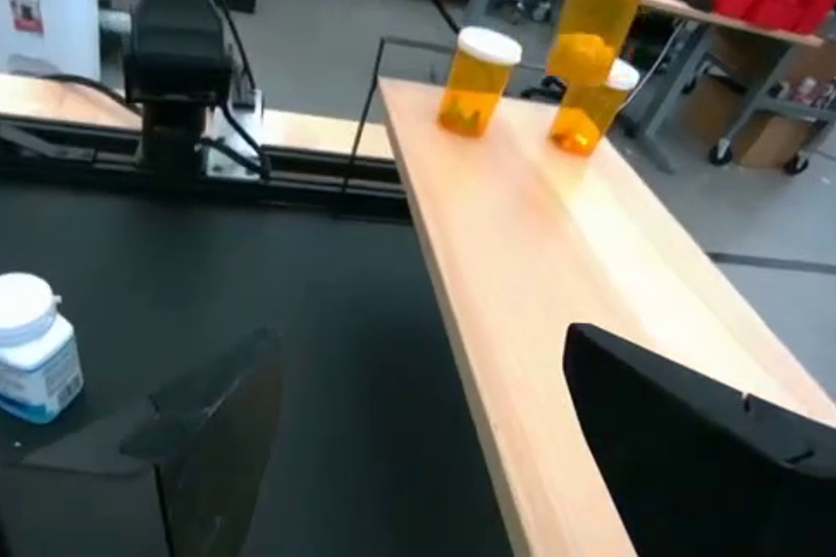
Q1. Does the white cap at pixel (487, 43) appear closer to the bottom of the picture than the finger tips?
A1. No

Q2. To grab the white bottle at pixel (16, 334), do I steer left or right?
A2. left

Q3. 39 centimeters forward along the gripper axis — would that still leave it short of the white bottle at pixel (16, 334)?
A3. No

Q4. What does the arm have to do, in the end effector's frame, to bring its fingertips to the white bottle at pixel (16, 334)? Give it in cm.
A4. left: 19.5, down: 8.7 and forward: 15.7

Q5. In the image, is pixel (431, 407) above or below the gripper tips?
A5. Below

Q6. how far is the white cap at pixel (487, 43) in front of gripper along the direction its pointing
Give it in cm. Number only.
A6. 31.3

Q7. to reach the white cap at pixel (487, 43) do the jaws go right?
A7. Yes

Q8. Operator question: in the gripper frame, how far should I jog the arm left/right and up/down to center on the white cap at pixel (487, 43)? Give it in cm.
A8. right: 7.1 and up: 5.5

